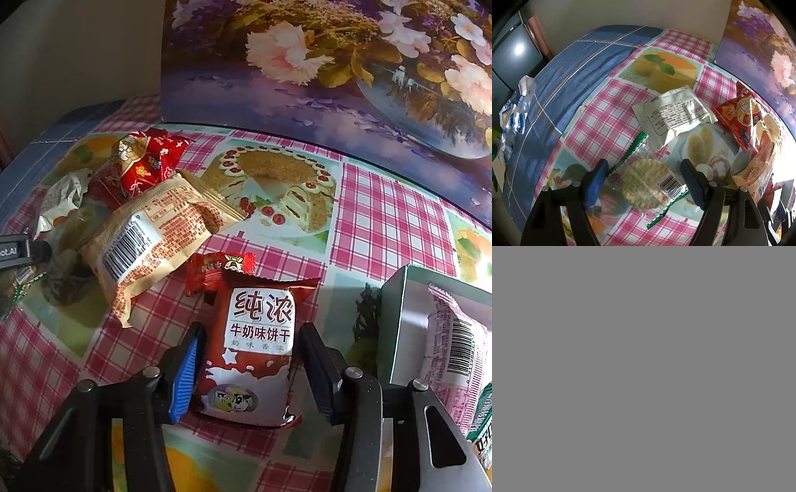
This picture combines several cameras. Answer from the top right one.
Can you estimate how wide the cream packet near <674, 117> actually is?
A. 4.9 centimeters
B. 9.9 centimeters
A
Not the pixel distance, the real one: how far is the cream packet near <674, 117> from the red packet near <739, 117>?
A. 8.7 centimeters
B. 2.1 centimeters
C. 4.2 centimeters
A
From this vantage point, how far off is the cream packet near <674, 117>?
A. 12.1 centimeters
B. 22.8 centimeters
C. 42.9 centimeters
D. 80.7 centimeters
A
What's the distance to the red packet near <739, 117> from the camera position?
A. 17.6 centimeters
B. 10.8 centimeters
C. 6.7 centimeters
B
